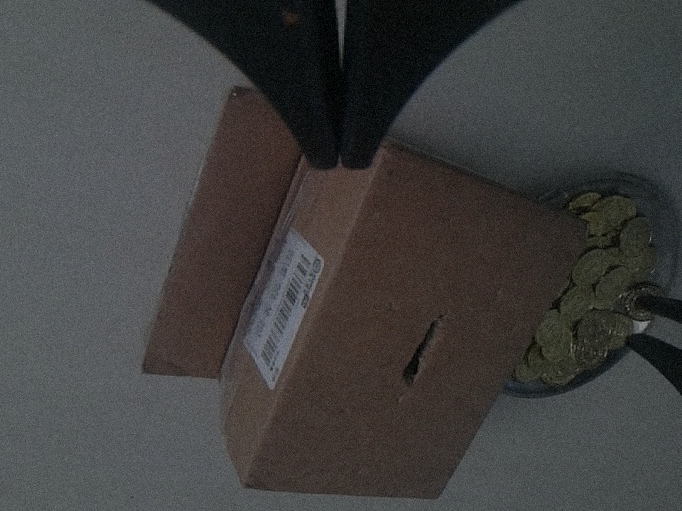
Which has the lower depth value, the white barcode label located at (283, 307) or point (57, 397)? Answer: The white barcode label located at (283, 307).
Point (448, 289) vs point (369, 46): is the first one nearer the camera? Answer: No.
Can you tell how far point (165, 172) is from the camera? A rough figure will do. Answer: 306 mm.
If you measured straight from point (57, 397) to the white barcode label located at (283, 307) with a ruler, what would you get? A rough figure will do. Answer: 183 mm.
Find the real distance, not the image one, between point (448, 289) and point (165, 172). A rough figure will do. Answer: 174 mm.
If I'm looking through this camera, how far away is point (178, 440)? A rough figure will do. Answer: 390 mm.
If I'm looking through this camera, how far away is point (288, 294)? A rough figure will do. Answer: 272 mm.
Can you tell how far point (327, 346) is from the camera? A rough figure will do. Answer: 259 mm.
